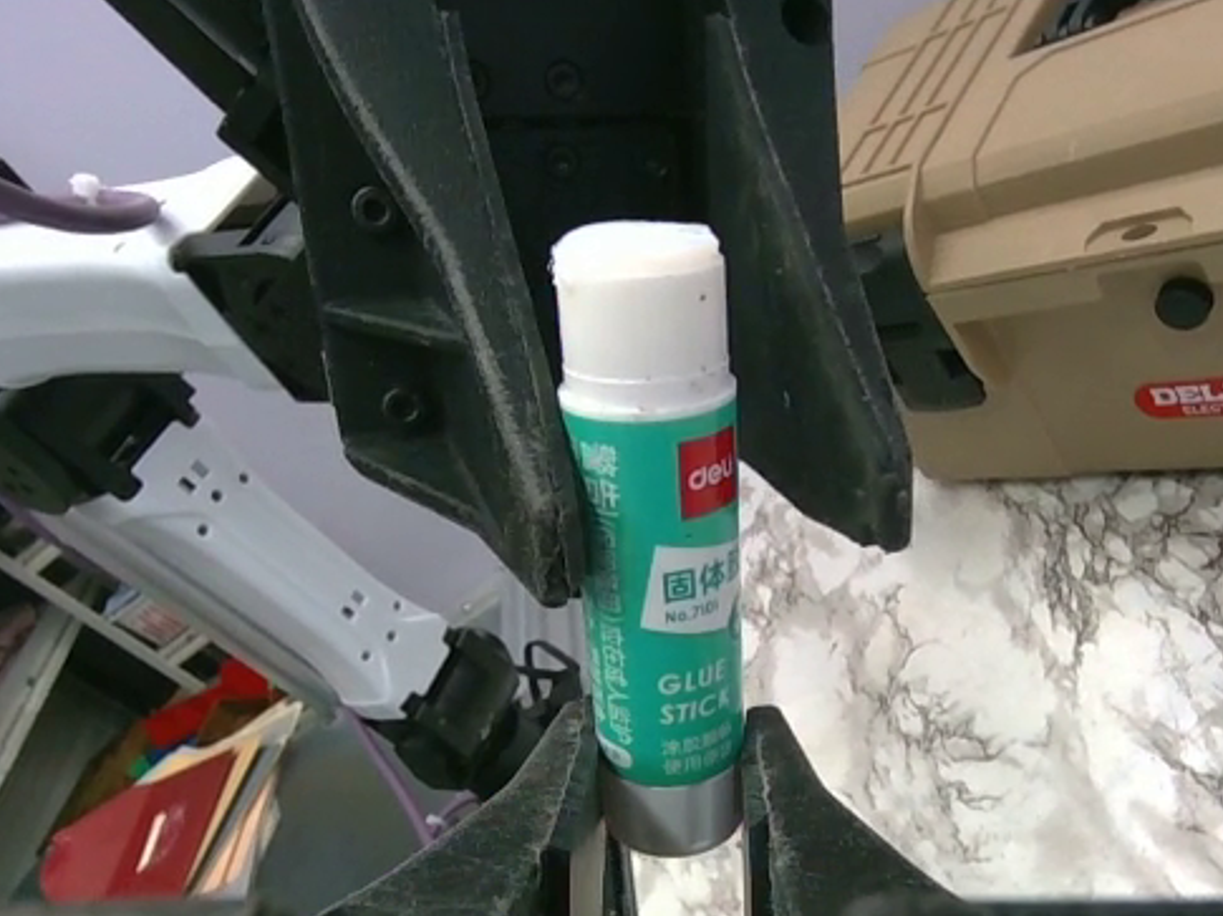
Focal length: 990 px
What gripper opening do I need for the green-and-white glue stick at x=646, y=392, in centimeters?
1.6 centimeters
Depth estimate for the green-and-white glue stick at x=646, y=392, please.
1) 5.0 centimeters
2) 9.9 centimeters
2) 9.9 centimeters
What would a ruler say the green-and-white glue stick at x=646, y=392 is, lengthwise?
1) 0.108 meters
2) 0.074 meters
2) 0.074 meters
